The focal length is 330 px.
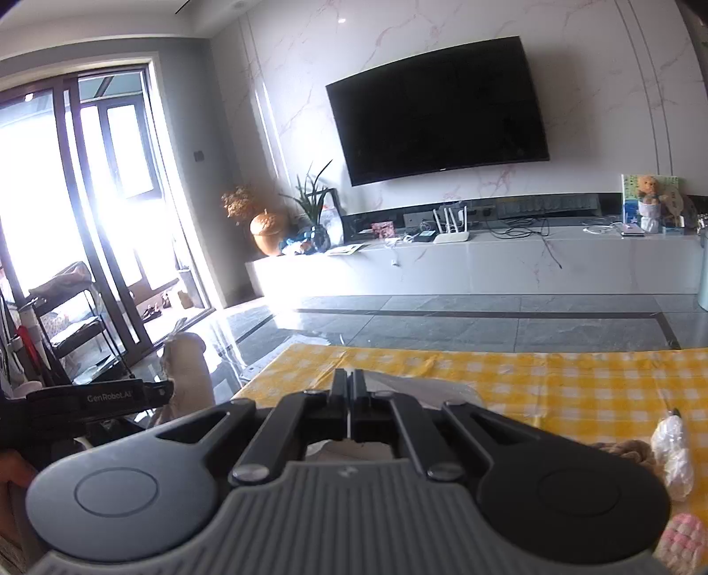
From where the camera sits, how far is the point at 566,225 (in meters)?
1.511

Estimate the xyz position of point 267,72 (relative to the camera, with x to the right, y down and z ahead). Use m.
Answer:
(-0.624, -1.700, 2.006)

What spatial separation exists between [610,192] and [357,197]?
1.602 metres

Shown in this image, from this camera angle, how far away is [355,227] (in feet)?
7.476

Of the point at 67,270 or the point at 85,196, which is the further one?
the point at 85,196

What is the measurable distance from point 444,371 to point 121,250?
3.517m

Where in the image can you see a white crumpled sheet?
[425,389]

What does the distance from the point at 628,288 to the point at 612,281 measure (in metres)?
0.107

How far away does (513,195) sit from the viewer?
1.640 metres

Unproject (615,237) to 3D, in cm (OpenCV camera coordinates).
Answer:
(130.8, -30.5, 122.9)

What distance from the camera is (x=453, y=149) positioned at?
1596 millimetres

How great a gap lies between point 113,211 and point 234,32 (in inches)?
82.34

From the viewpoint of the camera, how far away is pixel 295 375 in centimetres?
71.8

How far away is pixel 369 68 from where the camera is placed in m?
1.677

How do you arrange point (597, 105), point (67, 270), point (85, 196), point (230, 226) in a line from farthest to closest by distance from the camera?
1. point (230, 226)
2. point (85, 196)
3. point (67, 270)
4. point (597, 105)

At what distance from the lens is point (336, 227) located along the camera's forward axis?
226.7 cm

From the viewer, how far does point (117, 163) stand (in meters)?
2.566

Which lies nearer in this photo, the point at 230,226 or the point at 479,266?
the point at 479,266
